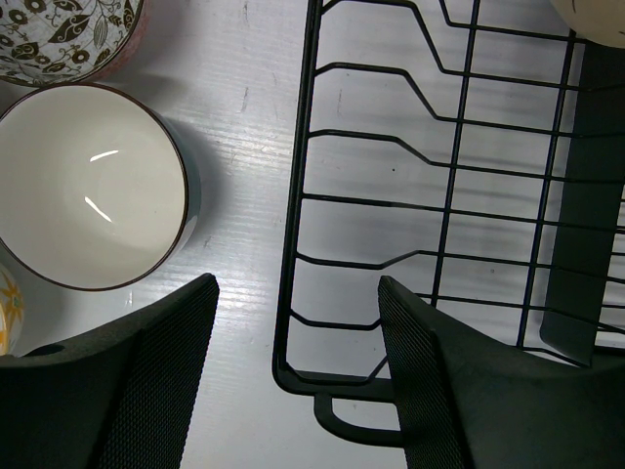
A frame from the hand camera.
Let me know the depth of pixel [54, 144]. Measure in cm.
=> 23.2 cm
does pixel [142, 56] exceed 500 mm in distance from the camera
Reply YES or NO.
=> NO
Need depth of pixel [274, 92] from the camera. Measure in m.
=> 0.261 m
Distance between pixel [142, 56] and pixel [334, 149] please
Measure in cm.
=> 14.5 cm
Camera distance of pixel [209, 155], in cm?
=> 26.6 cm
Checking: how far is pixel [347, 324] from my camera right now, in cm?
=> 28.1 cm
